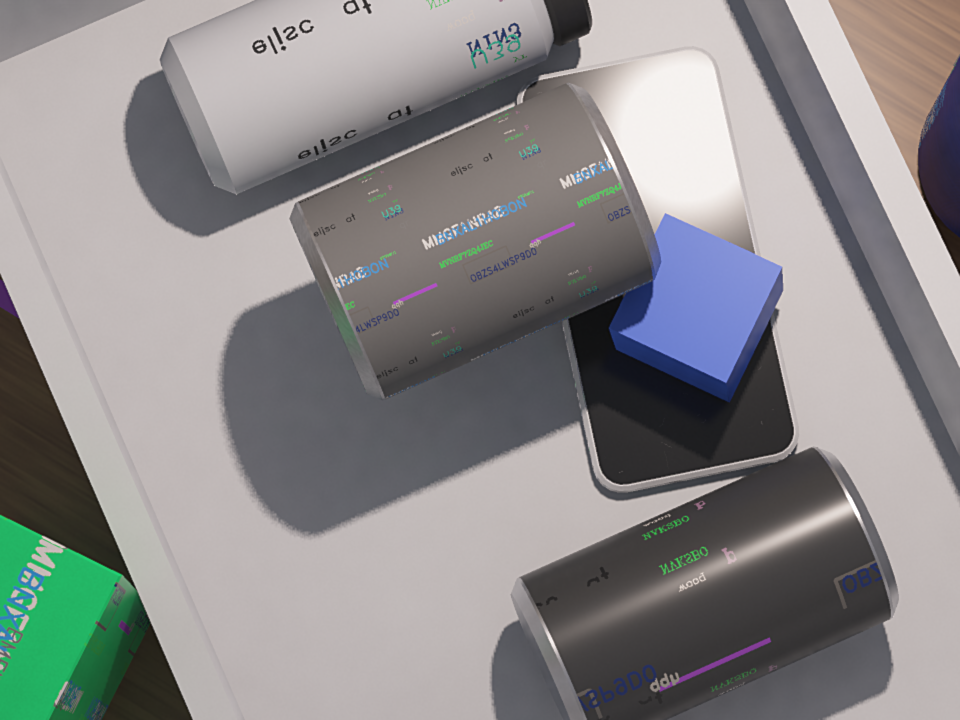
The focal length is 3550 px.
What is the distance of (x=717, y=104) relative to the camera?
1.29 metres

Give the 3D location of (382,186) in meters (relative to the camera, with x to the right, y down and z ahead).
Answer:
(-0.033, -0.058, 1.193)

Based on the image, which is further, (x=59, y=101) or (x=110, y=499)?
(x=59, y=101)

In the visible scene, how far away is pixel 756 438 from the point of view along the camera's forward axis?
1273mm

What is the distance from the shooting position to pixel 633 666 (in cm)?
120.5

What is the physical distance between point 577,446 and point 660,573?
87 mm

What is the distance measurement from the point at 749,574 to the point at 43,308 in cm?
25.8

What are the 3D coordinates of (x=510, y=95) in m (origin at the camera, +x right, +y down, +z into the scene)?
(0.011, -0.097, 1.302)

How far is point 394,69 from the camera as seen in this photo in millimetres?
1248

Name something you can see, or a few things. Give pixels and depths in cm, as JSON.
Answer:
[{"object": "cube", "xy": [699, 309], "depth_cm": 123.2}]

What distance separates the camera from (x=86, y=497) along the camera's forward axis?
128.1cm

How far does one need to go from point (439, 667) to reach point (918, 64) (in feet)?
0.93

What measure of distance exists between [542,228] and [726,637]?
6.07 inches

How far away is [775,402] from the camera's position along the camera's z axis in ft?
4.18

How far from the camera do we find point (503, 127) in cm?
119.7

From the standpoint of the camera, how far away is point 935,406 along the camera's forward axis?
1284 mm

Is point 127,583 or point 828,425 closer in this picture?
point 127,583
